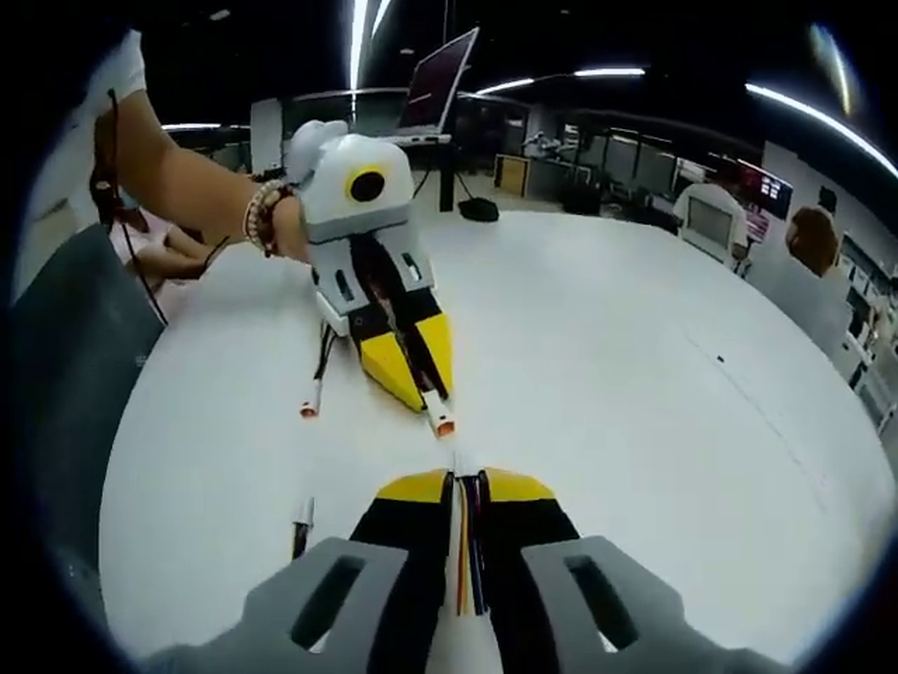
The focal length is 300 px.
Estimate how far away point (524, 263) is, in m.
0.366
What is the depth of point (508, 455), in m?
0.154
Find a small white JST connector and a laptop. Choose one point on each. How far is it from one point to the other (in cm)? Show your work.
Small white JST connector: at (441, 420), depth: about 16.3 cm
Laptop: at (413, 127), depth: about 52.4 cm
Difference in the image plane: about 52.5 cm
Depth difference = 52.4 - 16.3 = 36.1 cm
Straight-line distance = sqrt(difference in the image plane^2 + depth difference^2) = sqrt(52.5^2 + 36.1^2) = 63.7 cm
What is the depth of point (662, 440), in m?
0.161
